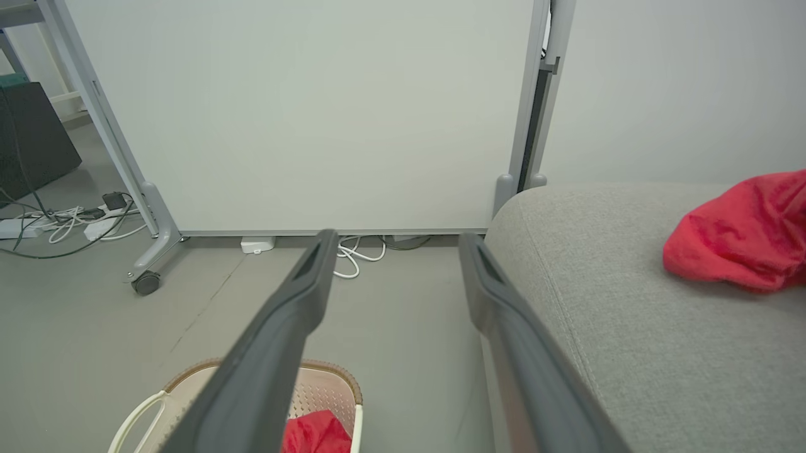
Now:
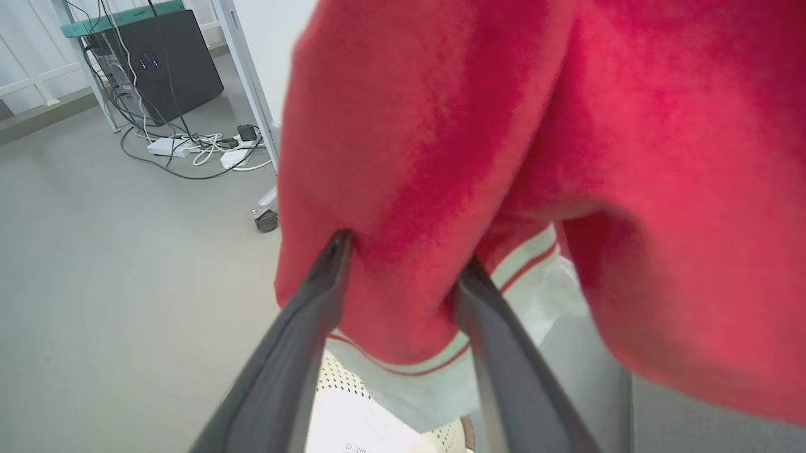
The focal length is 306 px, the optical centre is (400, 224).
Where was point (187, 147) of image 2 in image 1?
[40, 225]
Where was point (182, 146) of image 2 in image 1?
[33, 225]
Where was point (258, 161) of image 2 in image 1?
[130, 227]
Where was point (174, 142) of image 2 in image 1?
[23, 222]
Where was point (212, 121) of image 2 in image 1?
[70, 195]
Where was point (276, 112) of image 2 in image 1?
[147, 171]
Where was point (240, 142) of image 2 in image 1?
[107, 211]
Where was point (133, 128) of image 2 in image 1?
out of view
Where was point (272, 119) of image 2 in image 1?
[144, 178]
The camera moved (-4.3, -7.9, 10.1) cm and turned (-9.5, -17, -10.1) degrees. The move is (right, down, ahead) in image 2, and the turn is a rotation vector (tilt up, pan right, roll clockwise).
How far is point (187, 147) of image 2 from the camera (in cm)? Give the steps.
Match in image 1: (40, 225)
Lens distortion: too large to triangulate
Depth ≈ 130.0 cm
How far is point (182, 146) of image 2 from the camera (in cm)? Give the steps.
Match in image 1: (33, 225)
Lens distortion: too large to triangulate
Depth ≈ 130.3 cm
